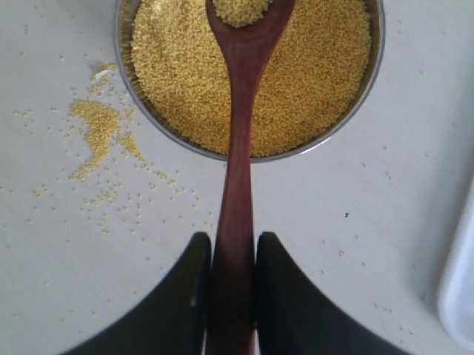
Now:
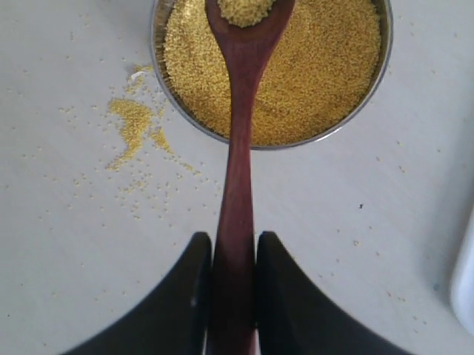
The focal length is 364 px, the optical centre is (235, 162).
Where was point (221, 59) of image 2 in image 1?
[198, 60]
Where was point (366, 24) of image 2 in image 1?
[356, 23]
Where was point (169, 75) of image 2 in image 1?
[138, 77]
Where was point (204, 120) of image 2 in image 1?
[178, 127]
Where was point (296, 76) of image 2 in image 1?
[280, 79]
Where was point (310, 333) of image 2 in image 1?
on the gripper
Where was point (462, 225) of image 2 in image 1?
[449, 232]
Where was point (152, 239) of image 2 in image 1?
[124, 255]
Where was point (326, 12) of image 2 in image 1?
[311, 9]
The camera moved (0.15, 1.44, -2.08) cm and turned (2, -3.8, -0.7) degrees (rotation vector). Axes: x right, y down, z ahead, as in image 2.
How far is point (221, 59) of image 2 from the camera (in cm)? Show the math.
Same point in image 1: (198, 60)
Lens distortion: small
With the camera's turn undone = (198, 60) rotated by (-2, 3.8, 0.7) degrees = (224, 74)
Shift in y = 74 - 59 = 15 px
Pixels from centre = 74 - 162 = -88 px
Depth = (focal length * move down - pixels from centre * move ahead) / shift = (364 * 1.44 - (-88) * (-2.08)) / 15 = (524.16 - 183.04) / 15 = 341.12 / 15 = 22.7 cm
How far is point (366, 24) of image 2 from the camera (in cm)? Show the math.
Same point in image 1: (356, 23)
Lens distortion: small
With the camera's turn undone = (356, 23) rotated by (-2, 3.8, 0.7) degrees = (383, 36)
Shift in x = 383 - 366 = 17 px
Pixels from centre = 383 - 235 = 148 px
Depth = (focal length * move right - pixels from centre * move ahead) / shift = (364 * 0.15 - 148 * (-2.08)) / 17 = (54.6 - (-307.84)) / 17 = 362.44 / 17 = 21.3 cm
